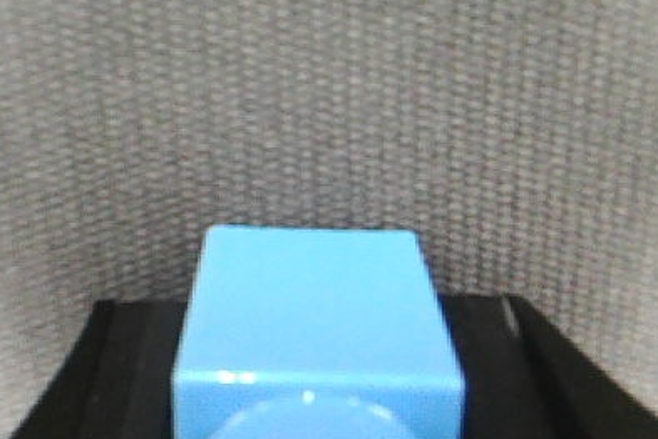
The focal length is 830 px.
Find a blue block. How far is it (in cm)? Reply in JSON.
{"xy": [318, 389], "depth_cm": 7.8}
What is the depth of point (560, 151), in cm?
12.3
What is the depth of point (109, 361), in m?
0.094
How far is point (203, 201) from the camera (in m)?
0.127
